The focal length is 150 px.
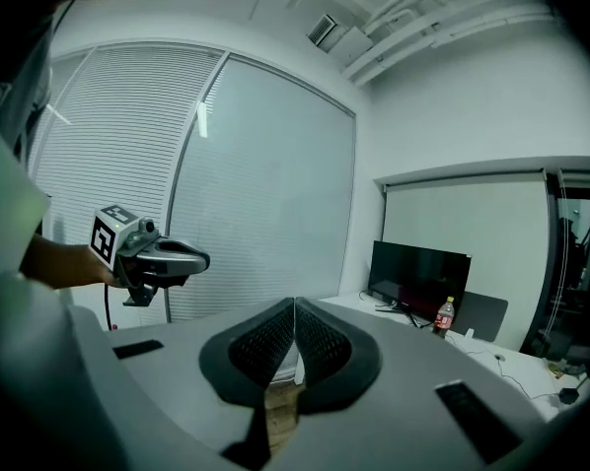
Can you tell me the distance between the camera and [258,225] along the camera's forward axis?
2.666ft

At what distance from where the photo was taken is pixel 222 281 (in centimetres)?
75.3

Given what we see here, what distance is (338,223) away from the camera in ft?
3.513

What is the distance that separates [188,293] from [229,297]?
0.221 meters

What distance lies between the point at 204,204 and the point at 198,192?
0.068 metres

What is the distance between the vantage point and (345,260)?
1132mm

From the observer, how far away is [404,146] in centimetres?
94.6

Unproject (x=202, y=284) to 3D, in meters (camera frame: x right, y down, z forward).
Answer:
(-0.490, 0.264, 0.709)

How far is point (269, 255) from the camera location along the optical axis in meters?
0.858

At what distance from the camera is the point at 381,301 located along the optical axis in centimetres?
101.9

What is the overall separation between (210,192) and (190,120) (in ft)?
1.410

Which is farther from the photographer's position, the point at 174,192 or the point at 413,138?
the point at 413,138

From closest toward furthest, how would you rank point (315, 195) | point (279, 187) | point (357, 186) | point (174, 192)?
point (174, 192) < point (279, 187) < point (315, 195) < point (357, 186)

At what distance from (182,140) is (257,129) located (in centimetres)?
42.3

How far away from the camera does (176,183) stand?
608 millimetres

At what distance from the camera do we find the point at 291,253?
0.918m

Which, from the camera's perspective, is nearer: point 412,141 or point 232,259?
point 232,259

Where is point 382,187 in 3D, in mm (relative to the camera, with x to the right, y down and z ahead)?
(856, -464, 1292)

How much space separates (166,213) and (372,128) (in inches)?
71.90

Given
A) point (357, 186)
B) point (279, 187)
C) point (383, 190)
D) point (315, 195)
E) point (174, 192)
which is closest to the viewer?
point (174, 192)

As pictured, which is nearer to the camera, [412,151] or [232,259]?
[232,259]

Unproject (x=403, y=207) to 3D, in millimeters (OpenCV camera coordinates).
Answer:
(925, -234, 1097)

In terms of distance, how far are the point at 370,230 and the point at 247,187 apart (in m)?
1.073
